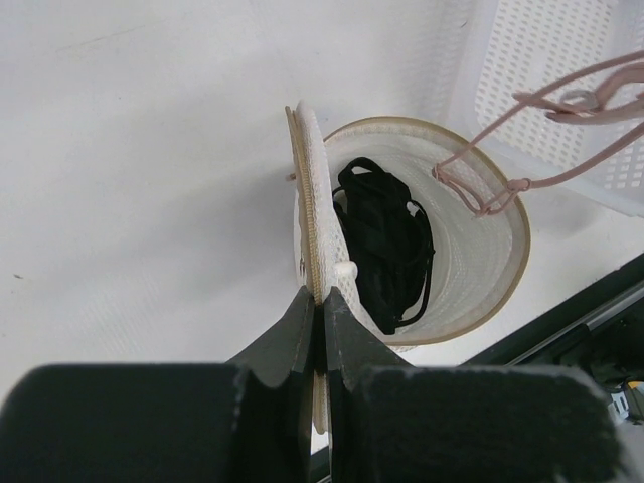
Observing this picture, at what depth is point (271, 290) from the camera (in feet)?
1.27

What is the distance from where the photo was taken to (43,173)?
0.35 metres

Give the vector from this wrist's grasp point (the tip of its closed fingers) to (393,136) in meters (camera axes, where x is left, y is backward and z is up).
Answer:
(-0.057, -0.135, 0.100)

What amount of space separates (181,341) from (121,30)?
295mm

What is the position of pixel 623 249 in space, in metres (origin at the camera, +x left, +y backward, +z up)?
(-0.388, -0.488, 0.003)

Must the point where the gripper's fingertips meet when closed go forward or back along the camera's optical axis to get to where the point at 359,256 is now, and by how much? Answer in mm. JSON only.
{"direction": "forward", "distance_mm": 160}

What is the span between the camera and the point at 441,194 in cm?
30.5

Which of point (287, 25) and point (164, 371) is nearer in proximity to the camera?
point (164, 371)

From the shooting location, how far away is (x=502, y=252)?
0.940 feet

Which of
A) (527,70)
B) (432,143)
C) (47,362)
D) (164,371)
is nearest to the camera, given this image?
(164,371)

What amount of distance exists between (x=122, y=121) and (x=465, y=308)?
33.9cm

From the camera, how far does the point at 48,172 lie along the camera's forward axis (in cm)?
34.6

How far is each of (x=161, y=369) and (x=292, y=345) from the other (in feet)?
0.18

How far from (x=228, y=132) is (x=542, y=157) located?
34.8cm

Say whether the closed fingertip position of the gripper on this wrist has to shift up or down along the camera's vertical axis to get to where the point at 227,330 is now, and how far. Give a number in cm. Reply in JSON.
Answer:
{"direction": "down", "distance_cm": 5.9}

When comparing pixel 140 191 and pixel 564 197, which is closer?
pixel 140 191

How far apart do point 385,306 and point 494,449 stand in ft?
0.93

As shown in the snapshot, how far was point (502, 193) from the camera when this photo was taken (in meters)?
0.28

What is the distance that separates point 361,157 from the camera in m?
0.30

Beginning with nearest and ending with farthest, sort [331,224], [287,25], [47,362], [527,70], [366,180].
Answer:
[331,224]
[366,180]
[47,362]
[287,25]
[527,70]

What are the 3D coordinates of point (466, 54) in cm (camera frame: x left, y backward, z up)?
(-17.1, -44.6, 22.6)

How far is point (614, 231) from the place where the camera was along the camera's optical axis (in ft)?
1.59

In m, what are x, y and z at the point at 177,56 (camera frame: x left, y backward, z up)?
(0.134, -0.374, 0.186)

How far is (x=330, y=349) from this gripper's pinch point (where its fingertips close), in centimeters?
6.2

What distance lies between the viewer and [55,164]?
1.141ft

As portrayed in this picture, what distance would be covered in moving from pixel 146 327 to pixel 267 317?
110 mm

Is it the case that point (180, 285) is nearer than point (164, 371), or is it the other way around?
point (164, 371)
